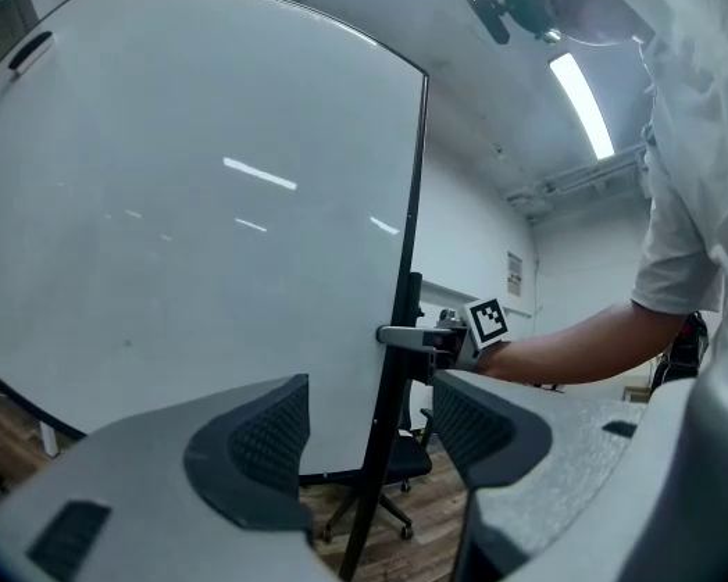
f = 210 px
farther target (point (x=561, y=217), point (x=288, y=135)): Point (x=561, y=217).
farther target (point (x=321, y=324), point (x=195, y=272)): Point (x=321, y=324).
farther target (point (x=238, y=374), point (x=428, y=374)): Point (x=428, y=374).
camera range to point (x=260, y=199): 22.9 cm.
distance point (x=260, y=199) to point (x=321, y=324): 17.4 cm.
